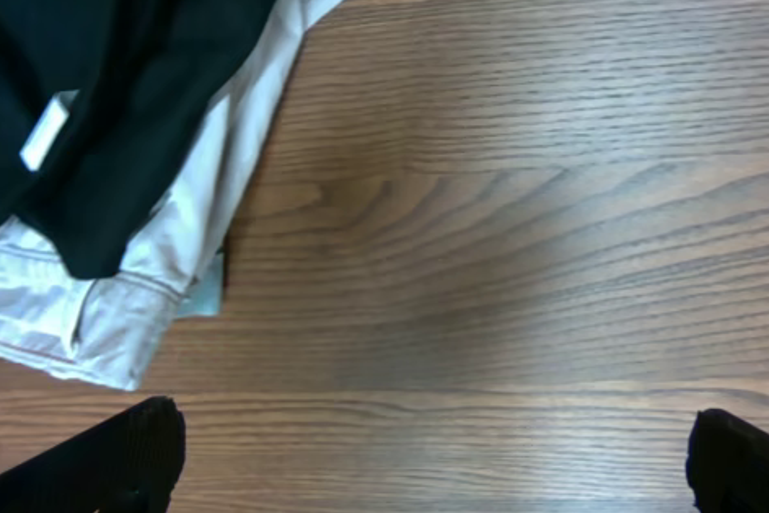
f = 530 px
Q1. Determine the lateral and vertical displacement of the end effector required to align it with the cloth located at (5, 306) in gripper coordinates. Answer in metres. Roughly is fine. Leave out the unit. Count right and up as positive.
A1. (-0.20, -0.06)

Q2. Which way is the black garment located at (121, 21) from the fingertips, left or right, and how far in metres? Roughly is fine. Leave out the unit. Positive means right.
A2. -0.10

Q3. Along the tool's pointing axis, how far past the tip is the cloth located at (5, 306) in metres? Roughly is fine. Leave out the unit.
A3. 0.13

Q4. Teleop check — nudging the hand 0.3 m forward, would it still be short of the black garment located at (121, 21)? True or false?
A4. False.

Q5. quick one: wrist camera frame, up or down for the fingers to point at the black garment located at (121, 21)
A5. up

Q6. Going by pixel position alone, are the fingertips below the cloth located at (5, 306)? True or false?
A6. True.

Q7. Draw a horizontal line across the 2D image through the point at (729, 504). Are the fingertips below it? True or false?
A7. False.

